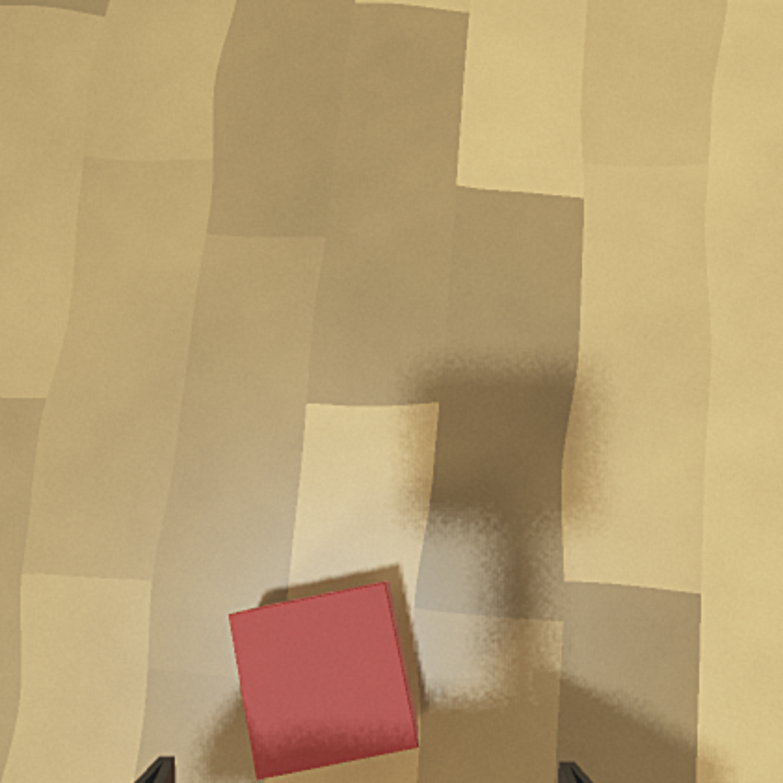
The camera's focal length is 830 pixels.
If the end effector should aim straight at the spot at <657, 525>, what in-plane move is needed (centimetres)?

right: 8.5 cm; up: 2.3 cm

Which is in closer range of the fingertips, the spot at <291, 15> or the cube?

the cube

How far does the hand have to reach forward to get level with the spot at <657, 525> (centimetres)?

~9.1 cm

